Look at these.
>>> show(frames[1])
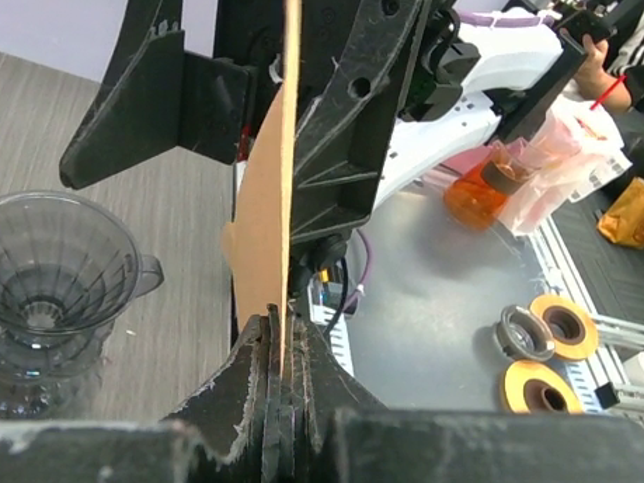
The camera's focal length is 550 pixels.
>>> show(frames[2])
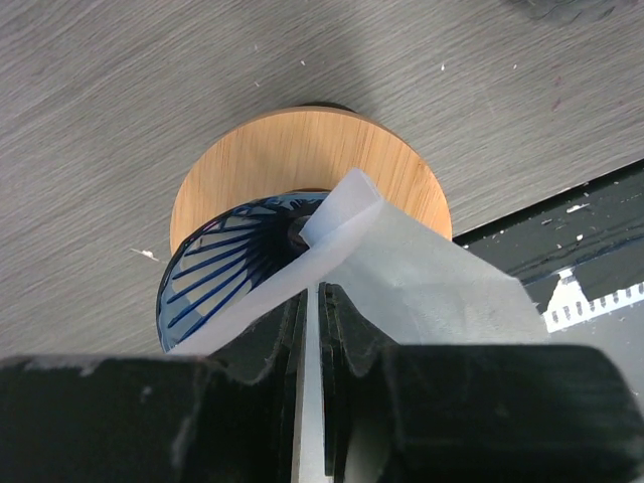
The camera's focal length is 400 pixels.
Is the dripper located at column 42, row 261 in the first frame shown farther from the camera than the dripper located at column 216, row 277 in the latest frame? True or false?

true

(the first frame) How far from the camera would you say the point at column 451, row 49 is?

378 millimeters

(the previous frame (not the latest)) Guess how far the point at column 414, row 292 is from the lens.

707 millimeters

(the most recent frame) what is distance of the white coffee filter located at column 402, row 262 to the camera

150 millimeters

